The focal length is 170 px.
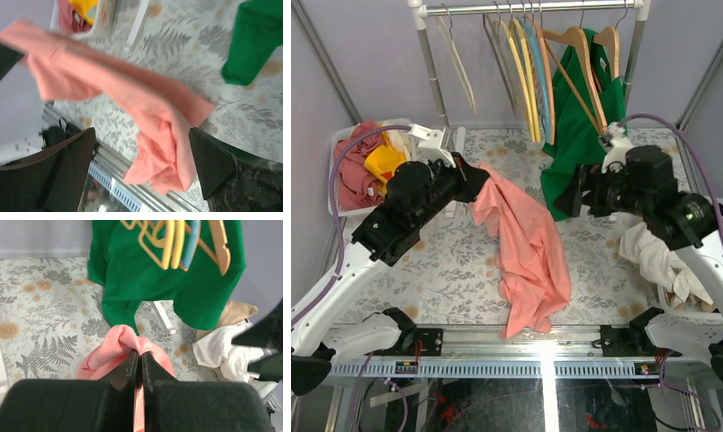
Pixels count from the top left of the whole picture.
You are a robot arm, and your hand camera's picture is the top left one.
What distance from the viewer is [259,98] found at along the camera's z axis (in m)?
0.376

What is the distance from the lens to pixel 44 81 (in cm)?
23.1

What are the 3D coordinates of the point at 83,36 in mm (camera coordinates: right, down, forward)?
(-193, -234, 556)

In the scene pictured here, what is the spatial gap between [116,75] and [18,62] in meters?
0.119

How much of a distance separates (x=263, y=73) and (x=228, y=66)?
0.238 ft

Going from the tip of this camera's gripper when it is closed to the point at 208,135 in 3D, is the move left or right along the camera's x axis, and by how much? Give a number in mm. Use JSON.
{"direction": "right", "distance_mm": 47}

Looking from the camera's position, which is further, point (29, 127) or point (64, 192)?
point (29, 127)

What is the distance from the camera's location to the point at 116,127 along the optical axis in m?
0.581

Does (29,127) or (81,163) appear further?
(29,127)

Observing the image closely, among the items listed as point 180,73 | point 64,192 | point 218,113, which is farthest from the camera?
point 180,73

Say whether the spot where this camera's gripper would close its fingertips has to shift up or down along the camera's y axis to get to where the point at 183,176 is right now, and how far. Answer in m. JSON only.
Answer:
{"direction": "down", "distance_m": 0.129}

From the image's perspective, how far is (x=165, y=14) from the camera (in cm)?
52.1

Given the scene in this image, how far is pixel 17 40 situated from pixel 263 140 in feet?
1.510

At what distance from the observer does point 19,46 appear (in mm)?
199

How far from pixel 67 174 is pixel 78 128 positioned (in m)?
0.612

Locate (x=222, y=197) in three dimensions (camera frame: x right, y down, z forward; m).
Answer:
(0.041, 0.046, 0.088)

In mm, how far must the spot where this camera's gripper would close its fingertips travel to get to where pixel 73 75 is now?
144

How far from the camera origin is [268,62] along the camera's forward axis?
0.374 meters

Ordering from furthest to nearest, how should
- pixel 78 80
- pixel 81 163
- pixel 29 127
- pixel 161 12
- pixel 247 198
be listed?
pixel 29 127
pixel 161 12
pixel 78 80
pixel 81 163
pixel 247 198

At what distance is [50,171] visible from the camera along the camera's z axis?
0.258 ft

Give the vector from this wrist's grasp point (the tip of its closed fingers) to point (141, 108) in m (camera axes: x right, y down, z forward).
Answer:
(-0.002, -0.017, 0.134)

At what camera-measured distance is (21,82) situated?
0.706 meters

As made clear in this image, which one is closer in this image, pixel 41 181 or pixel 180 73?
pixel 41 181

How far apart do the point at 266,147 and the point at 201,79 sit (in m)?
0.209

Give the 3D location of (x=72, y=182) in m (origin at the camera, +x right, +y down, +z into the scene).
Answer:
(-0.042, 0.045, 0.103)

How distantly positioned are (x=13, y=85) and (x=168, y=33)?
2.082ft

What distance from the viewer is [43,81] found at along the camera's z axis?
0.756 feet
